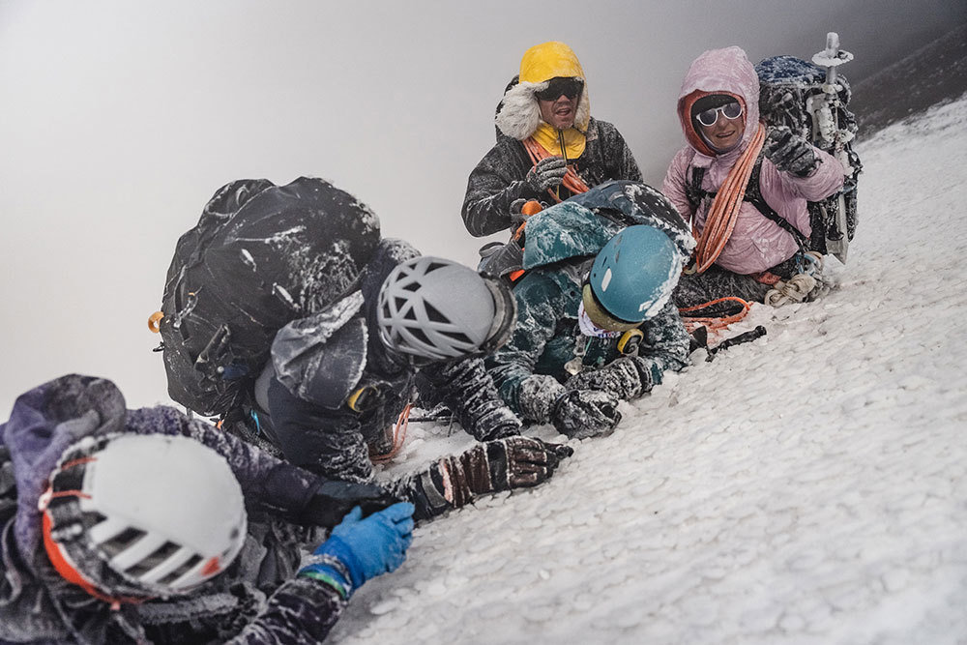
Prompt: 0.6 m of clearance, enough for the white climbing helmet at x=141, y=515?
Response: yes

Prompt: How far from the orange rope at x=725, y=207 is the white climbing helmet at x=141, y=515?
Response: I get 1.83 m.

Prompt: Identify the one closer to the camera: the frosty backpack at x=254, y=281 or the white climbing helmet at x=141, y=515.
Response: Looks like the white climbing helmet.

